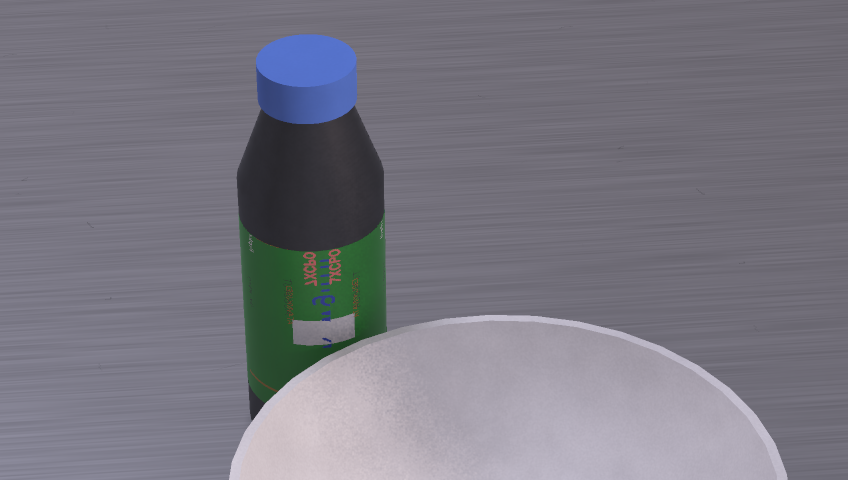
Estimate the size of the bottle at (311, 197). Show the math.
Real span ≈ 10.3 cm
Opposite edges: (304, 34), (318, 360)
Span in pixels = √((318 - 304)² + (360 - 34)²) = 326 px
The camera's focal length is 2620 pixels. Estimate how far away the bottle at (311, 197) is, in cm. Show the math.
Depth = focal length · real span / span in pixels = 2620 · 10.3 / 326 = 82.8 cm
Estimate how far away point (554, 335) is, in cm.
82.1
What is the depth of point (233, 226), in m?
0.944
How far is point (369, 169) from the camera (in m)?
0.795
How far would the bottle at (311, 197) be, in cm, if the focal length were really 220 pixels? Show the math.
Depth = focal length · real span / span in pixels = 220 · 10.3 / 326 = 7.0 cm
